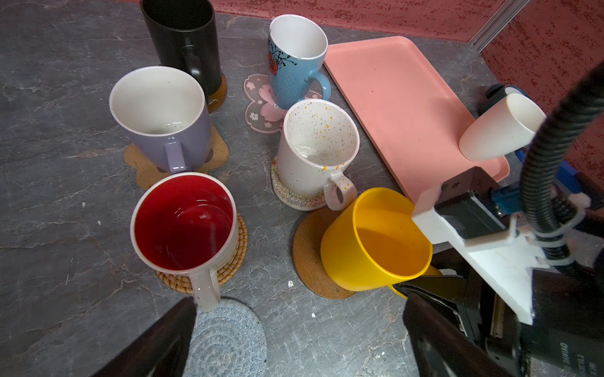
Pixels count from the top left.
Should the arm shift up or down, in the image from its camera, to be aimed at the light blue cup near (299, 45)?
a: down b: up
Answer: b
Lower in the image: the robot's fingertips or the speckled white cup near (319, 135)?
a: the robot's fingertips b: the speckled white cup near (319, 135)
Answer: a
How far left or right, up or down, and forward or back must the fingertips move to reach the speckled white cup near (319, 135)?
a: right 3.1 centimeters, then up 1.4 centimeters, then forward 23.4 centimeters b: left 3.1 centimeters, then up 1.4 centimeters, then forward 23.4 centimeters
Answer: a
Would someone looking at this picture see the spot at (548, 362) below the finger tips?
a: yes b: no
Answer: a
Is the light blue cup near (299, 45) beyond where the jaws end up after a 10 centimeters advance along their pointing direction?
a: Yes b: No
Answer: a
